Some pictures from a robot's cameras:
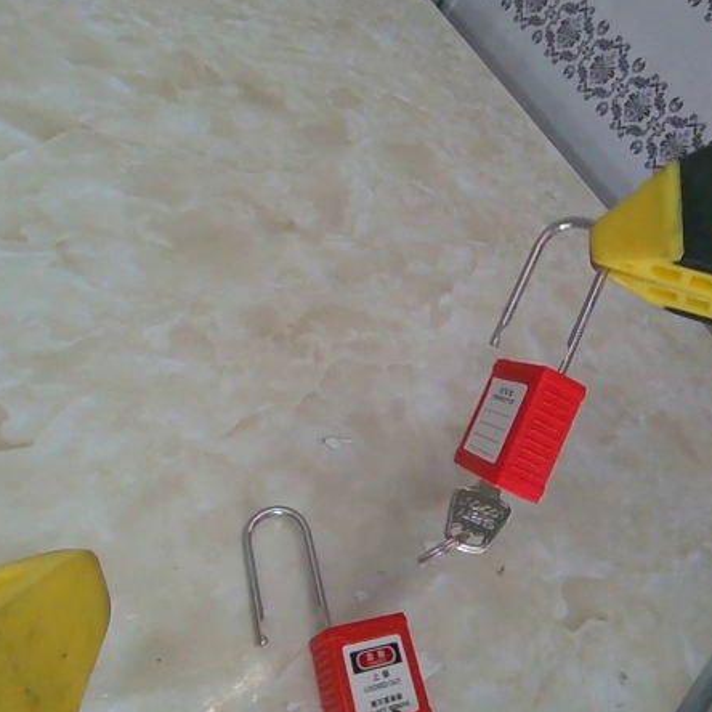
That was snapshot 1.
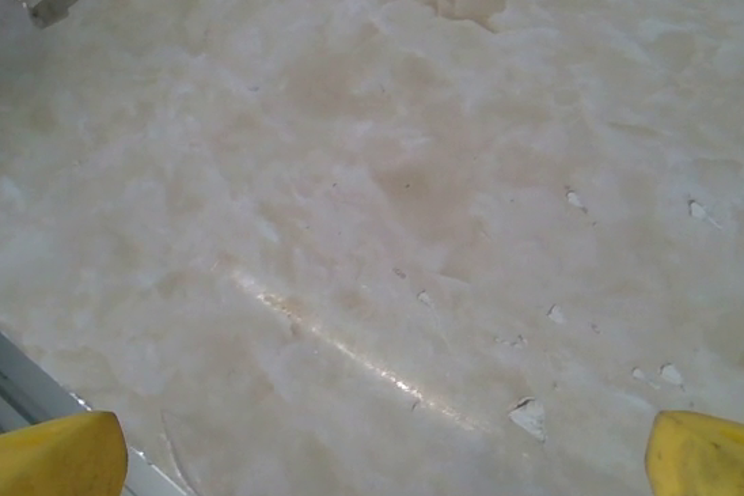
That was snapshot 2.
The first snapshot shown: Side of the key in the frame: right.
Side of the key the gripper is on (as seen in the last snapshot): right
